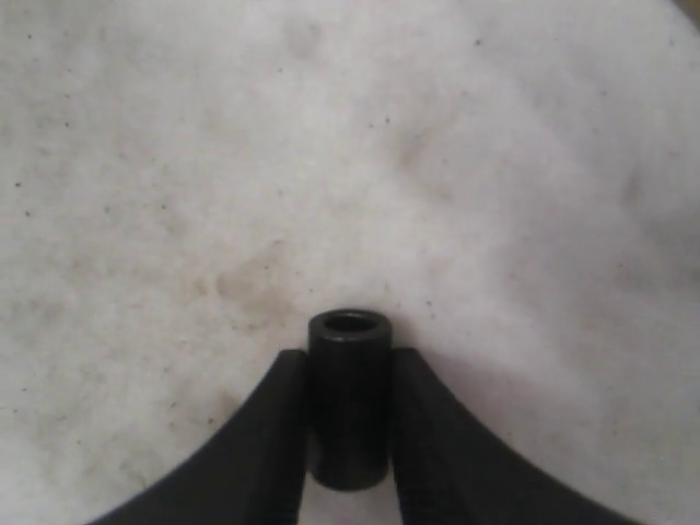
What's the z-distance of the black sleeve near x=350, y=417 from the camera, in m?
Around 0.106 m.
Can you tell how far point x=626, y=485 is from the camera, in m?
Around 0.115 m.
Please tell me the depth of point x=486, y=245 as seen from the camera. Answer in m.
Around 0.113 m.
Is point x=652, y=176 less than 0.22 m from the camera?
Yes.
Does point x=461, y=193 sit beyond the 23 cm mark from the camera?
No.
